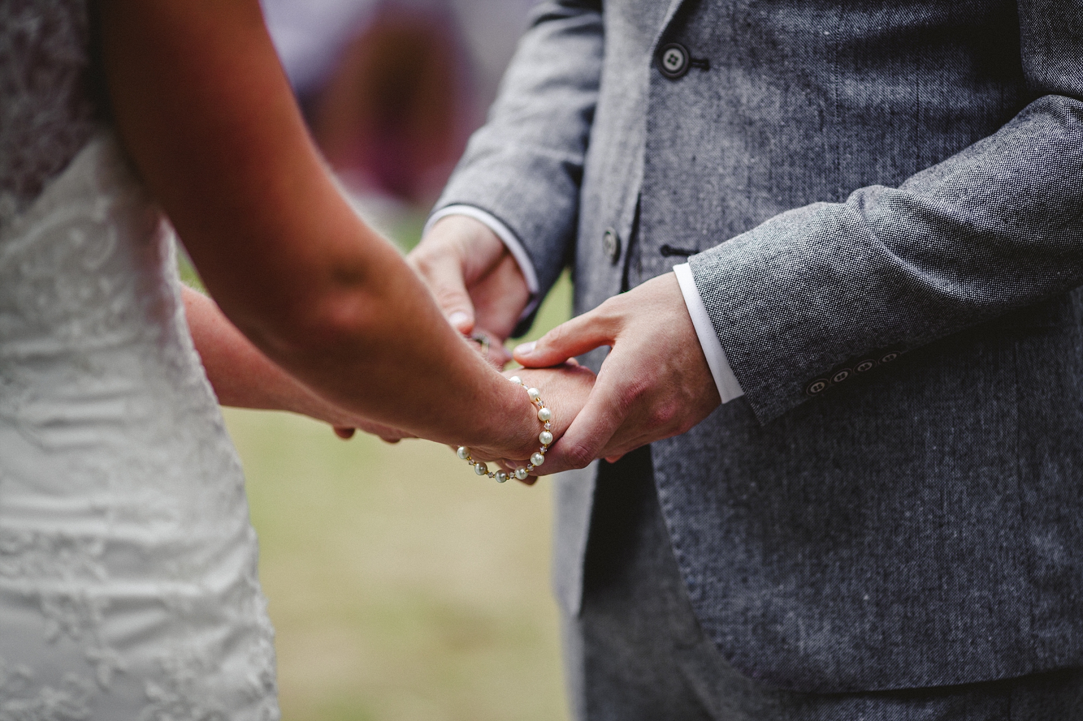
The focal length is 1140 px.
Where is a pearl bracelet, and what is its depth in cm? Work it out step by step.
Location: (535, 457)
Edges: (490, 477), (546, 408)
Size in pixels = √((546 − 490)² + (477 − 408)²) = 89 px
Real size ≈ 6.2 cm
Depth = focal length × real size ÷ size in pixels = 1140 × 6.2 ÷ 89 = 79.4 cm
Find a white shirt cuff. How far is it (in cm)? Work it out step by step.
Location: (707, 335)
Edges: (679, 265), (732, 398)
Size in pixels = √((732 − 679)² + (398 − 265)²) = 143 px
Real size ≈ 9.9 cm
Depth = focal length × real size ÷ size in pixels = 1140 × 9.9 ÷ 143 = 78.9 cm
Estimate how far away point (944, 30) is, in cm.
78.2
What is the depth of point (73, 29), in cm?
58.6
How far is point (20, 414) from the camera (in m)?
0.630
